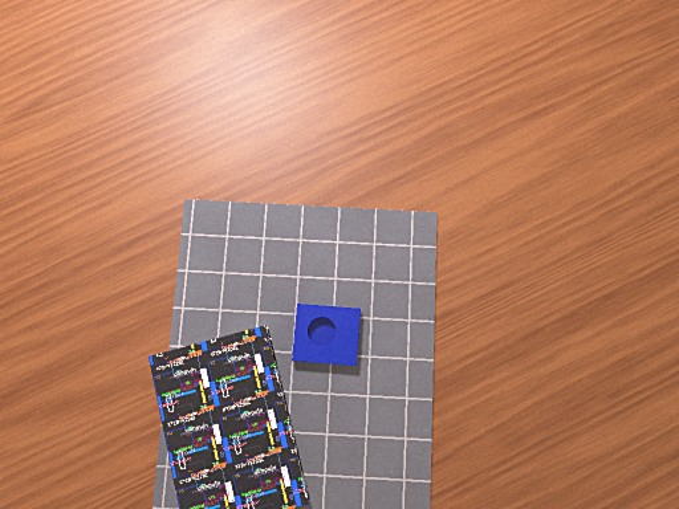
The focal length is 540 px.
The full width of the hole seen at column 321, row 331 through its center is 28 millimeters.
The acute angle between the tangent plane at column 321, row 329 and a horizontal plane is 0 deg.
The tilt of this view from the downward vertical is 10 deg.
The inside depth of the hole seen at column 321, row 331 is 10 millimeters.
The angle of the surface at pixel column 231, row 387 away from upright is 90 deg.
